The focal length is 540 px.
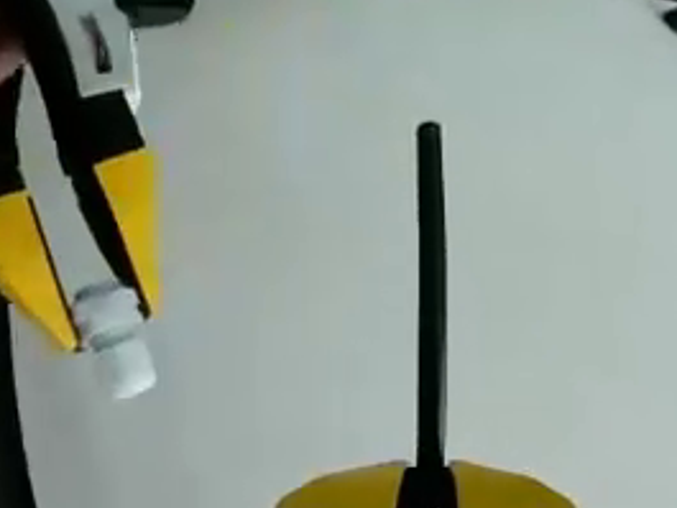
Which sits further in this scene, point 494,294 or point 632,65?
point 632,65

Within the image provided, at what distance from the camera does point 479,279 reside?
363mm

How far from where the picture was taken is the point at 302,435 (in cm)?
28.3

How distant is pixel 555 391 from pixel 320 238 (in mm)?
184

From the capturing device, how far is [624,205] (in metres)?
0.437

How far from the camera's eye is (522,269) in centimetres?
37.5

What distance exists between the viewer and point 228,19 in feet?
1.559

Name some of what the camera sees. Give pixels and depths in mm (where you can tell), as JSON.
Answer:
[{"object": "gland", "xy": [121, 353], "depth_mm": 143}, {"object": "cable", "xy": [433, 287]}]

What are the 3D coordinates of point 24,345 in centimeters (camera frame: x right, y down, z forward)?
(-18.4, 5.7, 27.5)

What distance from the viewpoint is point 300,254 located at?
34.8cm

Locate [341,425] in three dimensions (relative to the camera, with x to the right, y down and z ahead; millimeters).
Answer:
(0, 95, 290)

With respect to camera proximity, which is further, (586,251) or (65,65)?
(586,251)

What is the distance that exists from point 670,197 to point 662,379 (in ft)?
0.692

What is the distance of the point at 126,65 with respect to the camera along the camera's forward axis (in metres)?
0.163

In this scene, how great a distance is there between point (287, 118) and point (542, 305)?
0.784ft

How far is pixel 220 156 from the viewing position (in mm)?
380

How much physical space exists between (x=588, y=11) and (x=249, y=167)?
22.98 inches

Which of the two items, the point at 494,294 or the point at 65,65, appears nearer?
the point at 65,65
